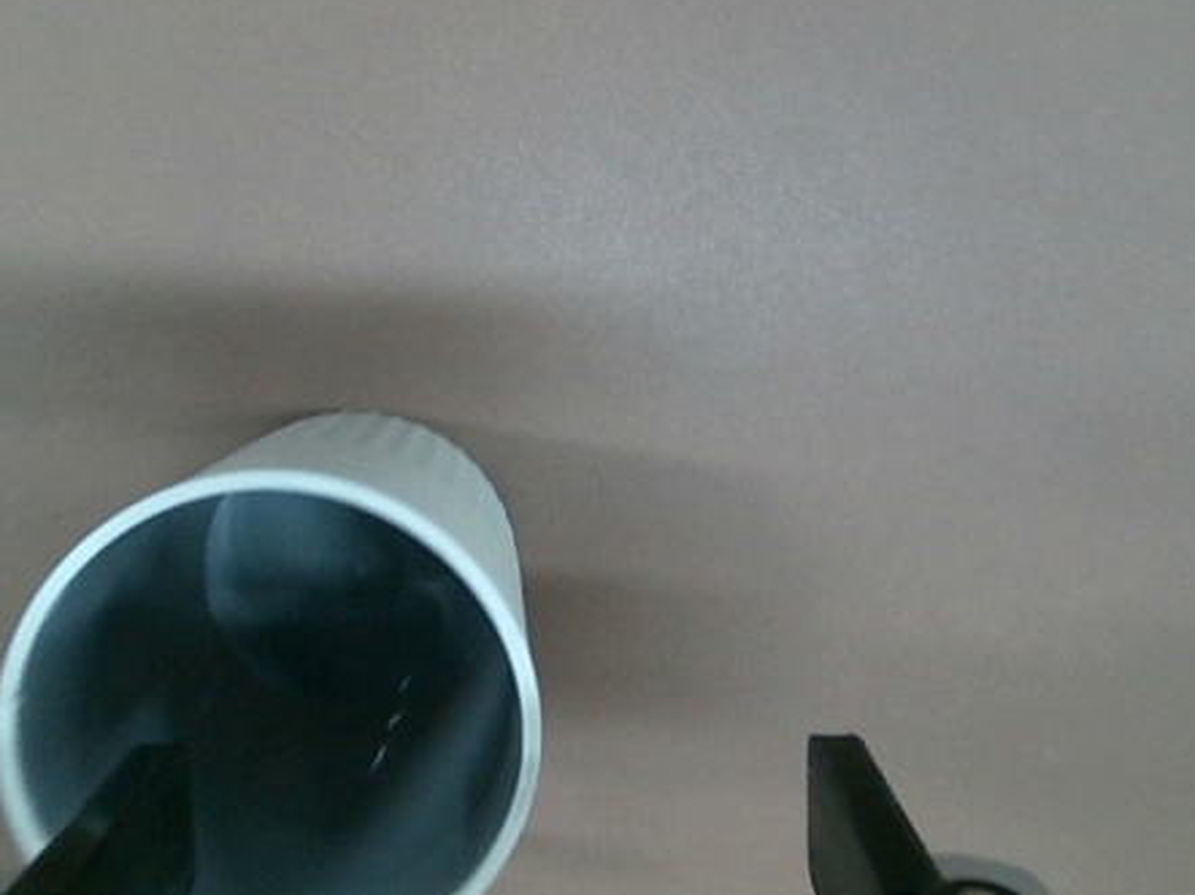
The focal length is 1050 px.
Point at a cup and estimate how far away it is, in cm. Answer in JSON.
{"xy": [301, 615], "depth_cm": 24.7}
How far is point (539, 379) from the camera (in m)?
0.246
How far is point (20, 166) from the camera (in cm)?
23.5
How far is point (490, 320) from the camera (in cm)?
24.4
